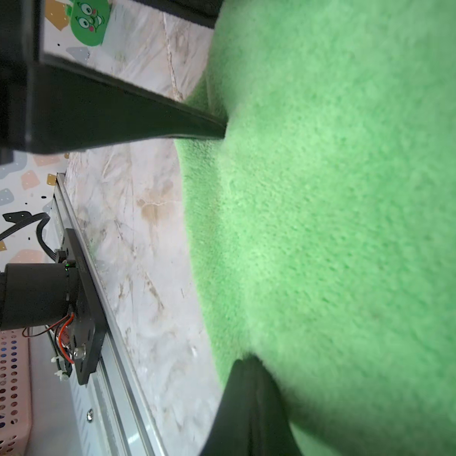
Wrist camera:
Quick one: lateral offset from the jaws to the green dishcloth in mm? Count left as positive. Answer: -34
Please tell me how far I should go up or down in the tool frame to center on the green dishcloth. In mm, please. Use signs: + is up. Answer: +67
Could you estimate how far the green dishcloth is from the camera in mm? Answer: 58
